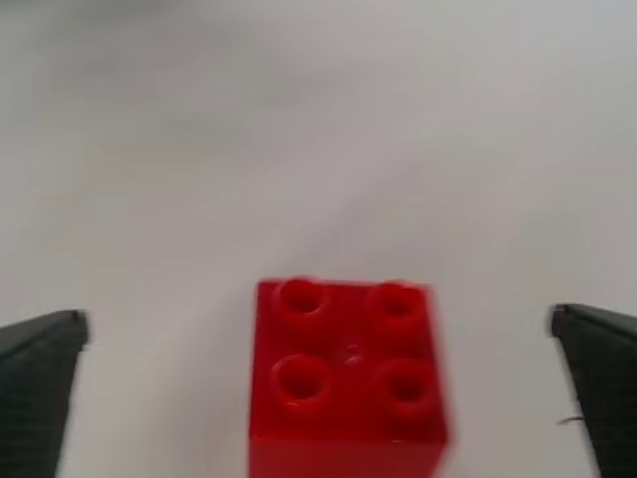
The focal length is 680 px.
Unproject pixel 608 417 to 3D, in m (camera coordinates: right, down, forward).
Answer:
(0.038, 0.023, 0.089)

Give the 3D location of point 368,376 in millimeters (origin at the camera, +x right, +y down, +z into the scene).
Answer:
(8, 22, 108)

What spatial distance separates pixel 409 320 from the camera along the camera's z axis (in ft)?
0.374

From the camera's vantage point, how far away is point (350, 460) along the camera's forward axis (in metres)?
0.106

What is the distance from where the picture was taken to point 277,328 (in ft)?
0.375

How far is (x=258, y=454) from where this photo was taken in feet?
0.343

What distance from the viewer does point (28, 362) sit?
0.077 metres

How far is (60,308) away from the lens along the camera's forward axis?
152 millimetres

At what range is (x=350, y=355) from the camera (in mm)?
111

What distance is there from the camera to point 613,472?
8.7 centimetres

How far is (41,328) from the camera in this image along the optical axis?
0.280 ft

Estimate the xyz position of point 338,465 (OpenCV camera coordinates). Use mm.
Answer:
(3, 36, 107)
